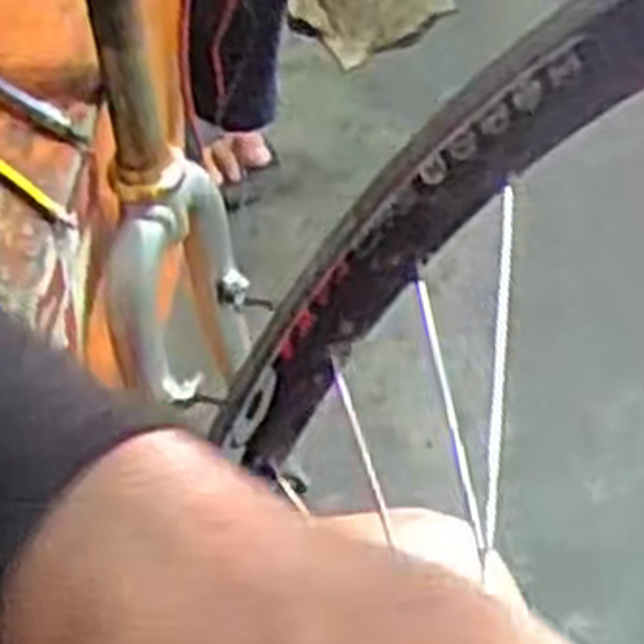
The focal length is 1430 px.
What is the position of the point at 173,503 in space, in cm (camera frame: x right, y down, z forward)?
(-2.8, 3.4, 26.3)

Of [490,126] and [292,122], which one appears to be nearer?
[490,126]

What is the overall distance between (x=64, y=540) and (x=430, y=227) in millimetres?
183

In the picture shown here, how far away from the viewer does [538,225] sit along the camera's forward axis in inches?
47.88

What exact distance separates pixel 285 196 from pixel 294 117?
7.9 cm

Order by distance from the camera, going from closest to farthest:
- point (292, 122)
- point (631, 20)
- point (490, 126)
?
point (631, 20), point (490, 126), point (292, 122)

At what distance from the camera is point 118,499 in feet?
0.865

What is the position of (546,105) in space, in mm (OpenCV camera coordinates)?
(57, -55, 367)

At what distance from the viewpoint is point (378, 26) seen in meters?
1.489

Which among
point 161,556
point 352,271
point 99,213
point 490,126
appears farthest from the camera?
point 99,213

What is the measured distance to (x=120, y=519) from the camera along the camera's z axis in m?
0.261

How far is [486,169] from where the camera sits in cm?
38.9

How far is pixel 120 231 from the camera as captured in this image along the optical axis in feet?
2.745

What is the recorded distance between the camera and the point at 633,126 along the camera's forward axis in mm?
1133

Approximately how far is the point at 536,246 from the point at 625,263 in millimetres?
76

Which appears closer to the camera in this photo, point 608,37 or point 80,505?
point 80,505

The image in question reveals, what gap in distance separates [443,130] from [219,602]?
0.185 m

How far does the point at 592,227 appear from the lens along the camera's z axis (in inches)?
47.41

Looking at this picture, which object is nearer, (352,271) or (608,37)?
(608,37)

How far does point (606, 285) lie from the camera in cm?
123.9

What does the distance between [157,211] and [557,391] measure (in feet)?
1.911

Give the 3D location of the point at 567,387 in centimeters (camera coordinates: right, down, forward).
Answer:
(22.2, 6.0, 130.0)

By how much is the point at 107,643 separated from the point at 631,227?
1.006m
